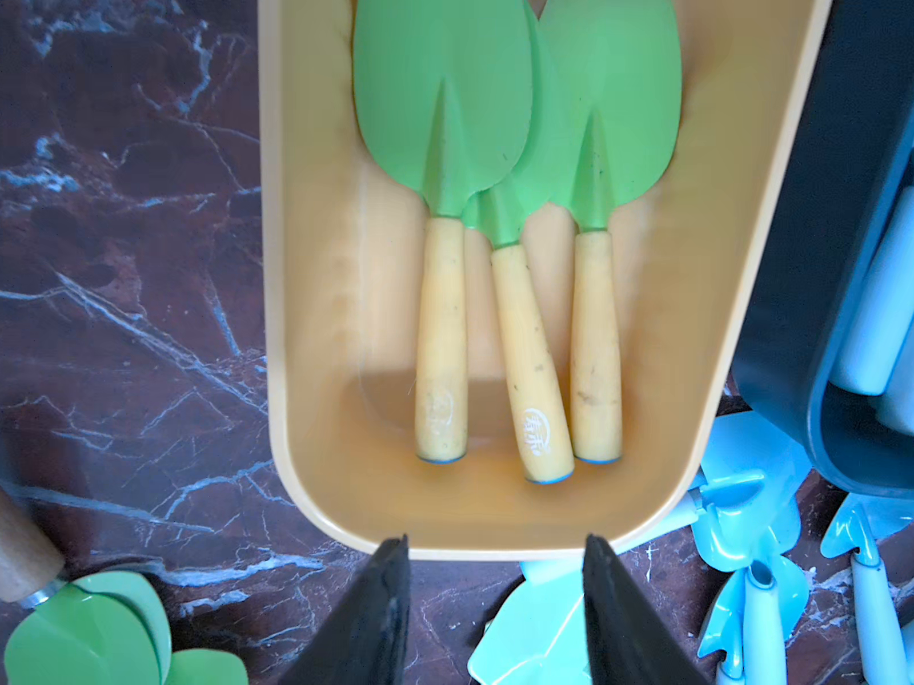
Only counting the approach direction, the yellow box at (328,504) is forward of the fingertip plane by 4.0 cm.
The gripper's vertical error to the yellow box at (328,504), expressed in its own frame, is 2.7 cm down.
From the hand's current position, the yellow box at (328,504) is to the left.
